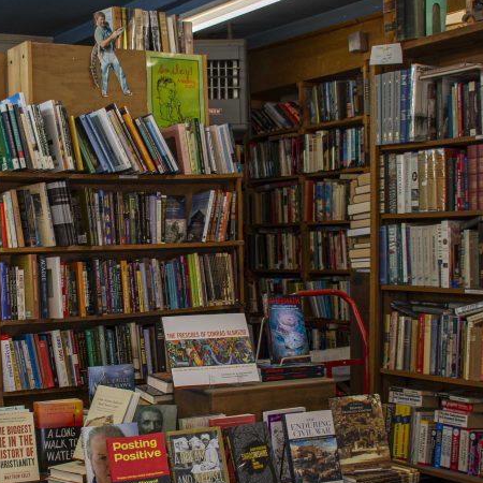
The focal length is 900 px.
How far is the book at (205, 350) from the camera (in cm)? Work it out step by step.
Endpoints: (165, 353), (255, 353)
Actual size: about 32.3 cm
Size in the image = 255 - 165 = 90 px
Depth = focal length * actual size / size in the image = 900 * 32.3 / 90 = 323.0 cm
